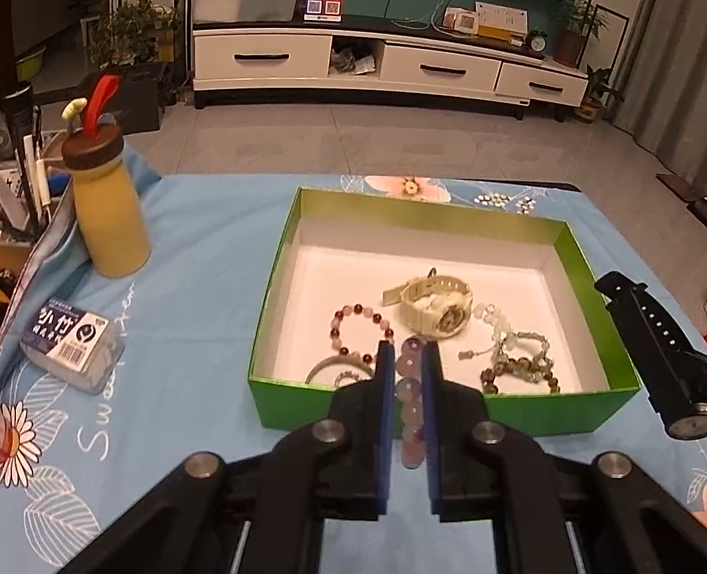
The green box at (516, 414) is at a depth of 10 inches.
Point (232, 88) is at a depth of 62 inches.
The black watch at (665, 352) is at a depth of 6 inches.
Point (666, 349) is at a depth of 6 inches.
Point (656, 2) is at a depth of 61 inches.
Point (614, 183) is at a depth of 64 inches.
